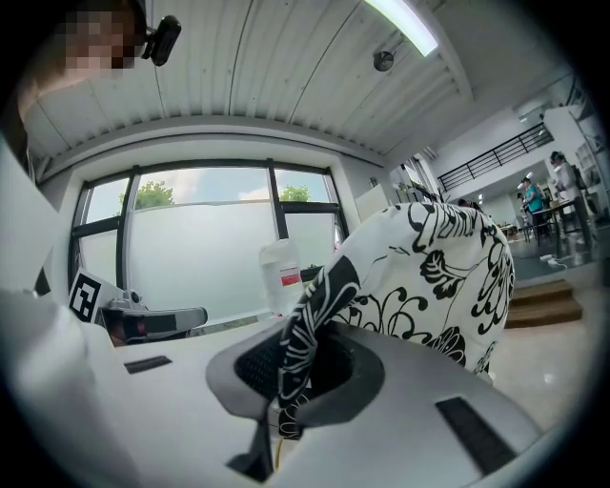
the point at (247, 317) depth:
128.0 cm
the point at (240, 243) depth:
139.8 cm
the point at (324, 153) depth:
177.5 cm
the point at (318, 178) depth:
209.6 cm
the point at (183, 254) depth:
113.7 cm
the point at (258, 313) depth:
133.4 cm
